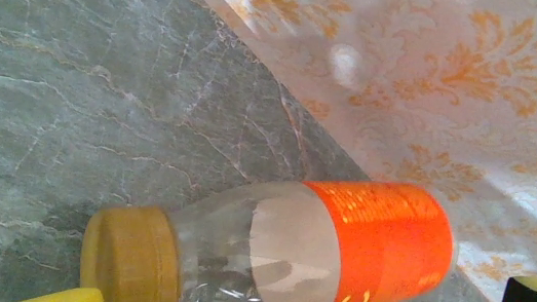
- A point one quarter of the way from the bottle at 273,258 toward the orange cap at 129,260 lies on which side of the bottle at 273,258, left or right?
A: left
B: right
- A
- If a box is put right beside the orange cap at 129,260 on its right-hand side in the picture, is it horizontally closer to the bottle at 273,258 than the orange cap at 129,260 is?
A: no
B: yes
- B
